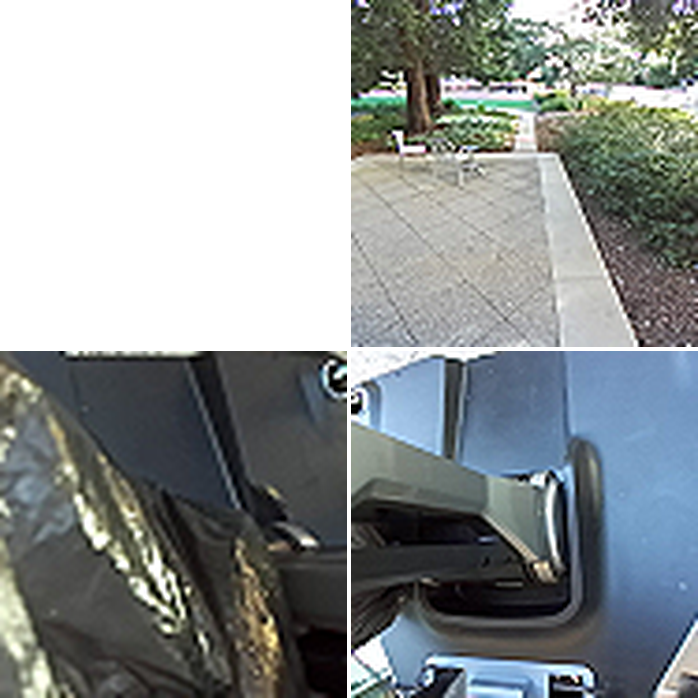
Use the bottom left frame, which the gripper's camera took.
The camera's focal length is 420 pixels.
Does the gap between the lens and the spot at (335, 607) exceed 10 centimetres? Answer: yes
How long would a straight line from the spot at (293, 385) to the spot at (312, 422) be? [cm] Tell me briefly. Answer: Roughly 5.5 centimetres.
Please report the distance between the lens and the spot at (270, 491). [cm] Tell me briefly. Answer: It's roughly 52.8 centimetres from the lens.
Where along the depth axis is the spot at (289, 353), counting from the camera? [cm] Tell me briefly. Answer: 58.7 centimetres from the camera.
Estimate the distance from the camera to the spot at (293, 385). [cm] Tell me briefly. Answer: It's 58.0 centimetres away.
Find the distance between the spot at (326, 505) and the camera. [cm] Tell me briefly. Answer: I'd say 56.2 centimetres.
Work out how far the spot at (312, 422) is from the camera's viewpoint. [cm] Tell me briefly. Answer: I'd say 58.0 centimetres.
